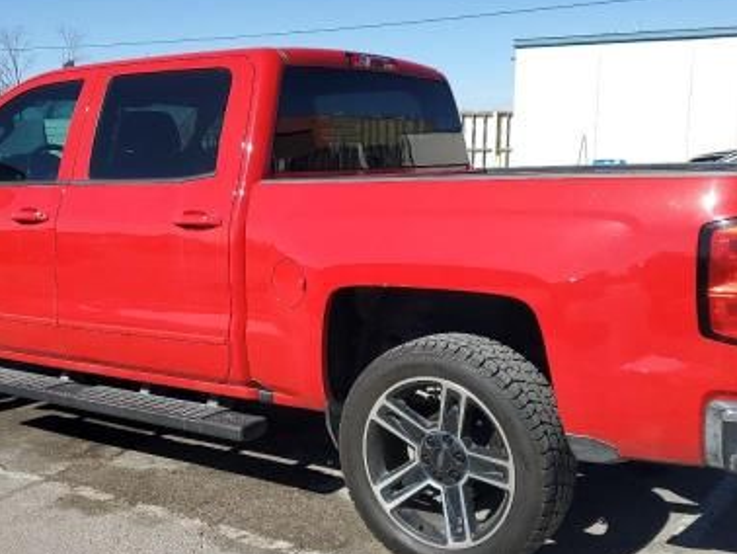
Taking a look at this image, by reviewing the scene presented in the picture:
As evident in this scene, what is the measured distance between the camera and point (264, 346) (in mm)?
3979

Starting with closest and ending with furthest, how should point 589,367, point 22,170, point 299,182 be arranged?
point 589,367 → point 299,182 → point 22,170

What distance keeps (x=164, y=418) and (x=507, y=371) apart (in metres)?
1.63

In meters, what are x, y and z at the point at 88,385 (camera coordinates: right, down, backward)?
(-1.41, 0.55, -4.82)

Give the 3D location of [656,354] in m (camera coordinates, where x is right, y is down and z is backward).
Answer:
(0.91, 0.24, -3.02)

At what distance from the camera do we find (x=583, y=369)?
3.17 meters

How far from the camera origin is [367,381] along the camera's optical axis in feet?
12.0

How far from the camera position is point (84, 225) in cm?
446

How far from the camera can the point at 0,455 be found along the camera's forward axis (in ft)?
16.7

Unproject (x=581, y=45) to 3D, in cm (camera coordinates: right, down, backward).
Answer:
(450, -486, -2044)

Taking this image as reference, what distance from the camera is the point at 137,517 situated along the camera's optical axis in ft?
13.7

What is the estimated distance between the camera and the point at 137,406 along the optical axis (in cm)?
433

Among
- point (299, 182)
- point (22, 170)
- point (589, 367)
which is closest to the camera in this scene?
point (589, 367)

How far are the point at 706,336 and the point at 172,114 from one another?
2.59m

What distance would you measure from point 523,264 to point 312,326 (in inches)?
38.0

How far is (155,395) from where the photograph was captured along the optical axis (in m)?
4.57

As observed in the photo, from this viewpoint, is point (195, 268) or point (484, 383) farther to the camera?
point (195, 268)

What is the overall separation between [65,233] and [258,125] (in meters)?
1.16

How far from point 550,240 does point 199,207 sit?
160 cm

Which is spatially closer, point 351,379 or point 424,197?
point 424,197

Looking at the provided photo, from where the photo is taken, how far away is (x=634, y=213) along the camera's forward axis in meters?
3.02

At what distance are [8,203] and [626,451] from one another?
3279mm

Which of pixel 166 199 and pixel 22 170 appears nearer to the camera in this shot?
pixel 166 199
